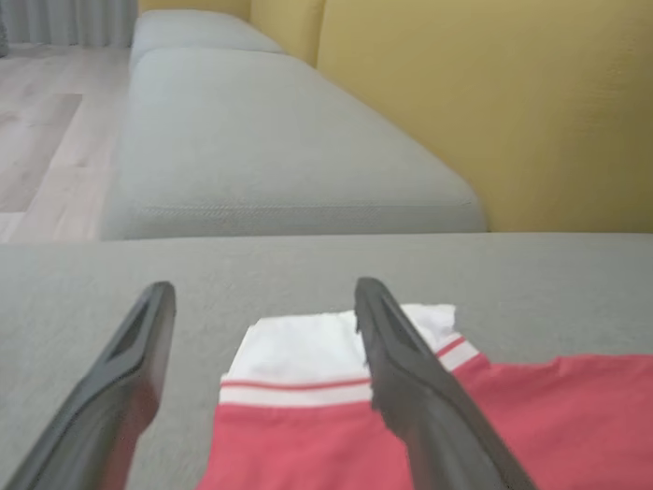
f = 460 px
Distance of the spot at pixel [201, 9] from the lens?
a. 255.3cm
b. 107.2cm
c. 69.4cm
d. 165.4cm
a
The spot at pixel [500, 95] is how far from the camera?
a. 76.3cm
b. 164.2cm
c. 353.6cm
a
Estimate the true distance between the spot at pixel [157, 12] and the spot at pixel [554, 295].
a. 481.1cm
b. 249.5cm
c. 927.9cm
b
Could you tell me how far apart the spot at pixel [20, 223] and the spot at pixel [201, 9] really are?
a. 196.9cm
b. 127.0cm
a
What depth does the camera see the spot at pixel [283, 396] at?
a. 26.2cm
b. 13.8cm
a
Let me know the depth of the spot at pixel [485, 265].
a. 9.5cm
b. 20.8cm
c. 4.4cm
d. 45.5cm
d
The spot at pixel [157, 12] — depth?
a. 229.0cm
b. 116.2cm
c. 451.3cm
a
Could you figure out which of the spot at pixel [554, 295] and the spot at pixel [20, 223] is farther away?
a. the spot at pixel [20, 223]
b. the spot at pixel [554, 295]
a
